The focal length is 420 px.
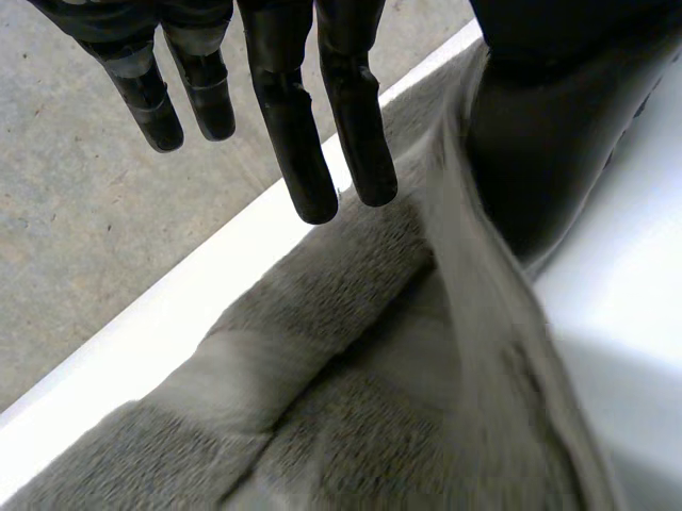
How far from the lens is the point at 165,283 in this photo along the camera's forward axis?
0.573m

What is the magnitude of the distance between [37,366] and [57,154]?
285 millimetres

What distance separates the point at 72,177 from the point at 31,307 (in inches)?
7.12

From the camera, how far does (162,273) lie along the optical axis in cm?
61.6

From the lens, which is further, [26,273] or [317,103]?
[317,103]

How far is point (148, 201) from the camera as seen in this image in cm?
60.0

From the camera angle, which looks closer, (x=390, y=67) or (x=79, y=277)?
(x=79, y=277)

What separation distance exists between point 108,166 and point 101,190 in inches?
1.32

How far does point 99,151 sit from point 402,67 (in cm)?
53.2

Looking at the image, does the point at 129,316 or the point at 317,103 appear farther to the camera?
the point at 317,103

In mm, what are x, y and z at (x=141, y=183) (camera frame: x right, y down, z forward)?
(-286, -108, 593)

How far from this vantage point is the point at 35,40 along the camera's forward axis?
51.9 cm

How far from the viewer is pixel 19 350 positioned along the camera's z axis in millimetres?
547

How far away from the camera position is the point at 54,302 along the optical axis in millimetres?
560

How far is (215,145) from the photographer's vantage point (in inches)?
24.99

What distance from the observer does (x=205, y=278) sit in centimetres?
49.3

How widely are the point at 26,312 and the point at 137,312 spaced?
151 mm

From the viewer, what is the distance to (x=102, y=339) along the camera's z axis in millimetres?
533

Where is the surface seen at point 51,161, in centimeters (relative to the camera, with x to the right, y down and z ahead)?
(-37.8, -12.8, 54.0)

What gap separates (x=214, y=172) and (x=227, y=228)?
90mm

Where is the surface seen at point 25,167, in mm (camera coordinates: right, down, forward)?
(-403, -117, 527)
